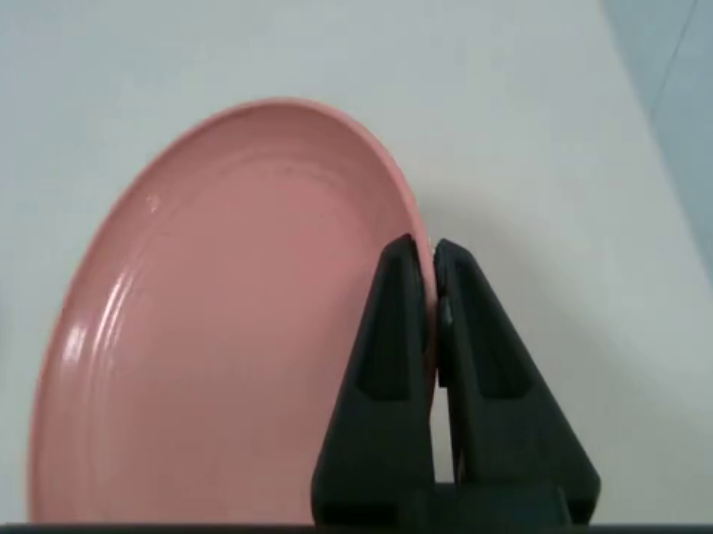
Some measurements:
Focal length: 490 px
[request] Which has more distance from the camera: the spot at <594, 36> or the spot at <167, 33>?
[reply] spot at <167, 33>
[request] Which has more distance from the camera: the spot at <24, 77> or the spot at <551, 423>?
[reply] spot at <24, 77>
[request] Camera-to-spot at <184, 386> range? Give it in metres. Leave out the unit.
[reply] 0.165
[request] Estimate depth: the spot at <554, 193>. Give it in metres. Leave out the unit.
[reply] 0.187
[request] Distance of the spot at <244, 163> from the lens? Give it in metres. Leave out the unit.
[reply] 0.170
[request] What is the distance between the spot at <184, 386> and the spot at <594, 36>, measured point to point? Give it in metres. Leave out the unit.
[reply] 0.241
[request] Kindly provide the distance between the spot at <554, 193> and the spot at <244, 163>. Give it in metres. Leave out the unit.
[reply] 0.119
